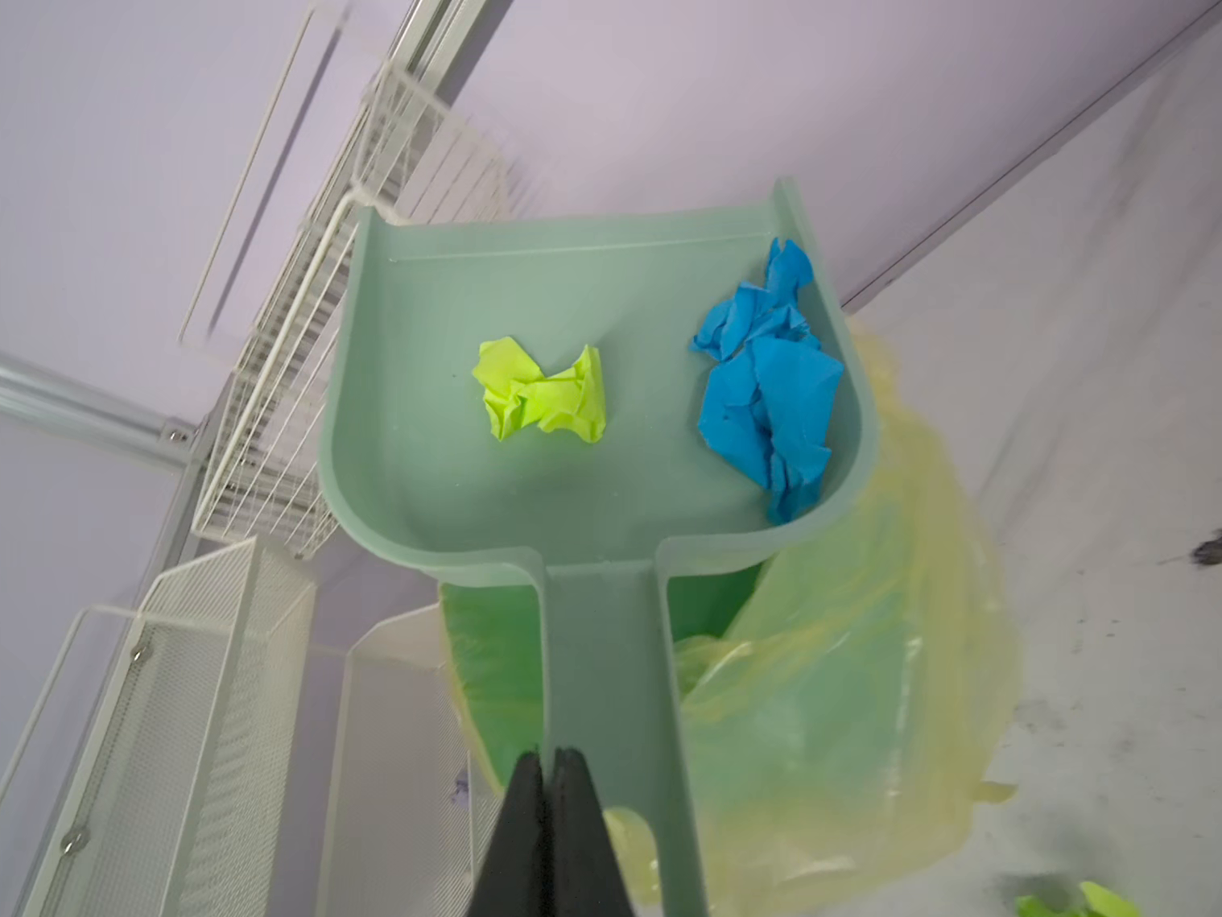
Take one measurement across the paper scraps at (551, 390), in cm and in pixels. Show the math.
Actual size: about 3.7 cm
Edges: (484, 388), (604, 392)
Apparent size = sqrt((604 - 484)^2 + (392 - 388)^2) = 120 px
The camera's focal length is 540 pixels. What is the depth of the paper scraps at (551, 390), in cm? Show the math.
Depth = focal length * actual size / apparent size = 540 * 3.7 / 120 = 16.6 cm
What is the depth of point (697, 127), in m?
0.39
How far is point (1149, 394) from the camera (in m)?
0.32
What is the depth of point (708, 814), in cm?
18.0
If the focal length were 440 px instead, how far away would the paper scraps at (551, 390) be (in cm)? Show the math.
Depth = focal length * actual size / apparent size = 440 * 3.7 / 120 = 13.6 cm
